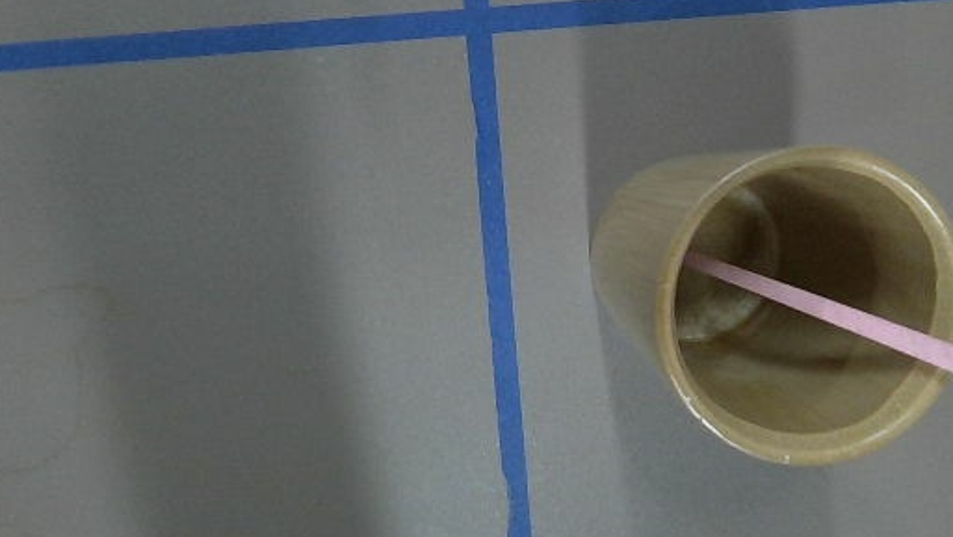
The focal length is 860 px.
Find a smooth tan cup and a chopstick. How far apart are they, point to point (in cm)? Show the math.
Smooth tan cup: at (641, 268), depth ≈ 23.6 cm
Chopstick: at (892, 342), depth ≈ 22.1 cm
Difference across the image ≈ 6.5 cm
Depth difference = 23.6 - 22.1 = 1.5 cm
Straight-line distance = sqrt(difference across the image^2 + depth difference^2) = sqrt(6.5^2 + 1.5^2) = 6.7 cm
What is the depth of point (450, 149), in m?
0.33
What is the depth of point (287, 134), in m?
0.33
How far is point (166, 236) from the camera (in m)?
0.33
